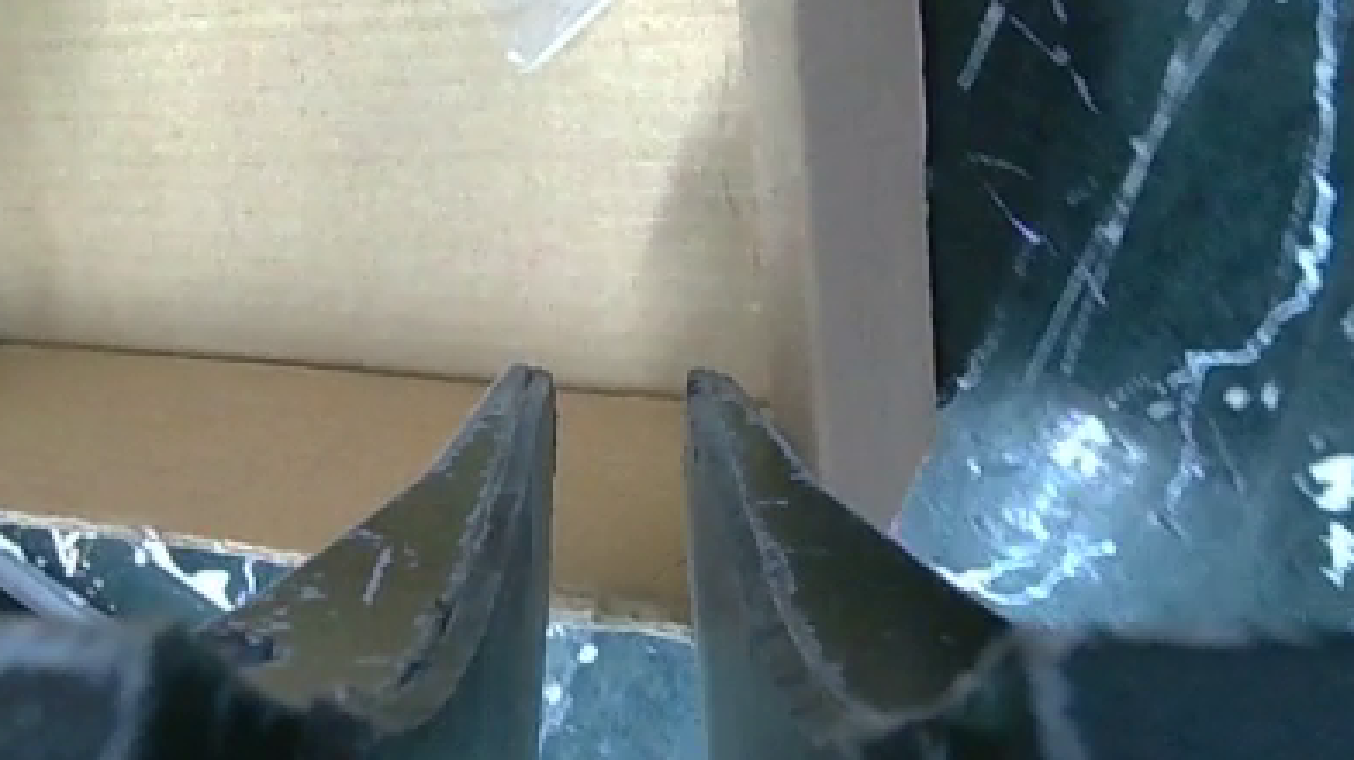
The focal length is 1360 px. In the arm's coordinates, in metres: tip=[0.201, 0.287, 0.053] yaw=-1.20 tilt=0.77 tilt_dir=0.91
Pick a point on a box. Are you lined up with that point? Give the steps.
Box: at (91, 171)
Where the gripper would land if lowered straight down: (757, 317)
Offset right in the image ≈ -0.119 m
Offset up in the image ≈ 0.012 m
Image right, in the arm's axes = (cos(yaw), sin(yaw)) = (cos(-1.20), sin(-1.20)) = (0.362, -0.932)
Image up, in the arm's axes = (-sin(yaw), cos(yaw)) = (0.932, 0.362)
Move = offset right · image right + offset up · image up = -0.119 · (0.362, -0.932) + 0.012 · (0.932, 0.362) = (-0.032, 0.115) m
New position = tip + move = (0.201, 0.287) + (-0.032, 0.115) = (0.169, 0.402) m
Distance to move = √((-0.032)² + 0.115²) = 0.119 m
Lined up (within 0.02 m)? 0.119 ≥ 0.02, so no
